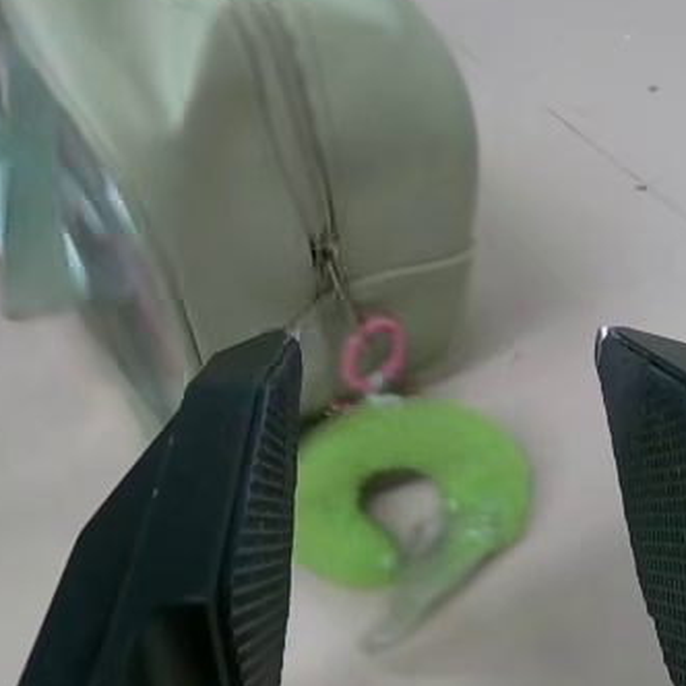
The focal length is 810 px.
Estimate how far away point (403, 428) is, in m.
0.233
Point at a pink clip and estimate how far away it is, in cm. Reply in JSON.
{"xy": [385, 327], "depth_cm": 22.3}
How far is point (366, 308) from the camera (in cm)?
21.7
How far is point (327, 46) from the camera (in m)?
0.178
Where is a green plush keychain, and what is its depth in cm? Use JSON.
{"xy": [439, 441], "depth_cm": 23.5}
